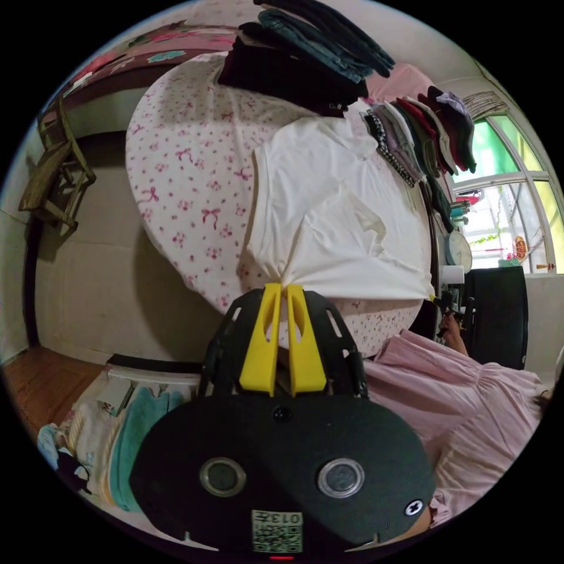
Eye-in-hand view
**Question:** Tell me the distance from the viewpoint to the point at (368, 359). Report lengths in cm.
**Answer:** From the lens, the point at (368, 359) is about 44.4 centimetres away.

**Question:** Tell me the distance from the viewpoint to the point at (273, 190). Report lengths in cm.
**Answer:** From the lens, the point at (273, 190) is about 28.4 centimetres away.

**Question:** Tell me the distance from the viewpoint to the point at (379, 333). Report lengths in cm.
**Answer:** From the lens, the point at (379, 333) is about 46.0 centimetres away.

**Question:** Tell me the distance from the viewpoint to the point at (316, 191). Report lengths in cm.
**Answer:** From the lens, the point at (316, 191) is about 33.6 centimetres away.

